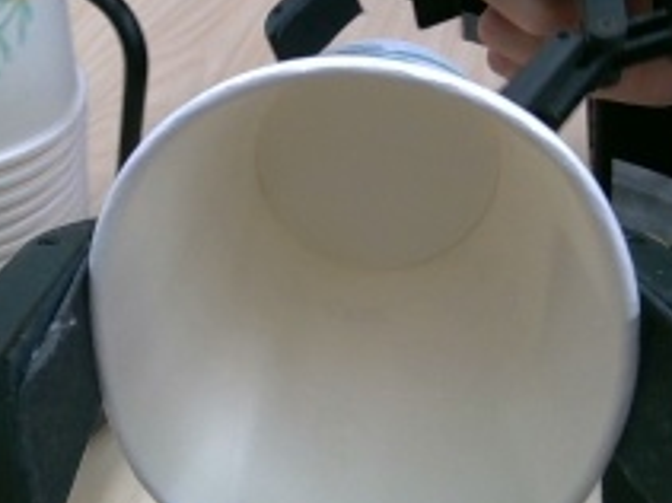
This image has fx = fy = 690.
In the depth comparison of point column 441, row 364 and point column 641, row 367, the closer one is point column 641, row 367.
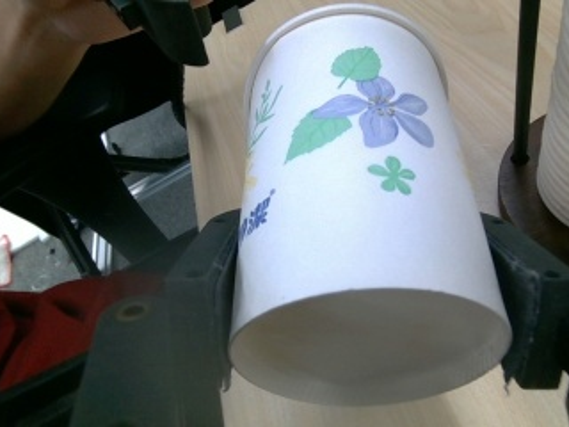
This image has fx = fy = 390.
In the depth comparison of point column 383, row 219 and point column 146, row 180, the closer one is point column 383, row 219.
